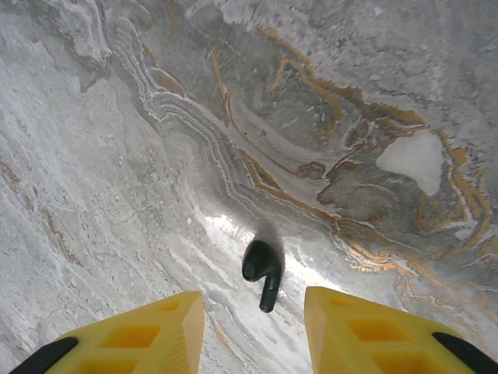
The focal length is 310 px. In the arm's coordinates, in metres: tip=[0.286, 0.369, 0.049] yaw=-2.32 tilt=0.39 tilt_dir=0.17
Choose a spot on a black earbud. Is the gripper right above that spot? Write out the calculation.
Black earbud: pixel (261, 261)
Where the gripper would land: (272, 267)
Error right in the image: about -0.003 m
Error up in the image: about 0.004 m
Image right, in the arm's axes = (cos(yaw), sin(yaw)) = (cos(-2.32), sin(-2.32)) = (-0.681, -0.732)
Image up, in the arm's axes = (-sin(yaw), cos(yaw)) = (0.732, -0.681)
Move = error right * image right + error up * image up = -0.003 * (-0.681, -0.732) + 0.004 * (0.732, -0.681) = (0.005, -0.001) m
Target = tip + move = (0.286, 0.369) + (0.005, -0.001) = (0.291, 0.368) m
Length of the move = sqrt(0.005^2 + (-0.001)^2) = 0.005 m
Lined up (within 0.02 m)? 0.005 < 0.02, so yes
